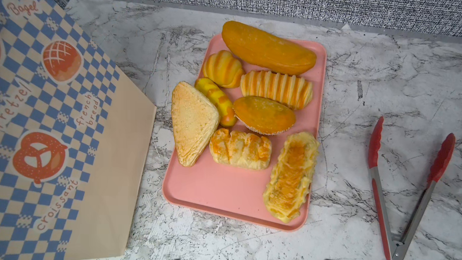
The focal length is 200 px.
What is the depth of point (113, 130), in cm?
32.9
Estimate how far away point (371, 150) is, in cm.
35.2
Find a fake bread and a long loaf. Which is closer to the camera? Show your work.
Fake bread: pixel (264, 114), depth ≈ 35.0 cm
Long loaf: pixel (268, 48), depth ≈ 39.8 cm
Compare the depths: 35.0 < 39.8
Closer to the camera: fake bread
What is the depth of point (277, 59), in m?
0.40
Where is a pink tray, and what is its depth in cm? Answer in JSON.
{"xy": [222, 196], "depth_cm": 36.7}
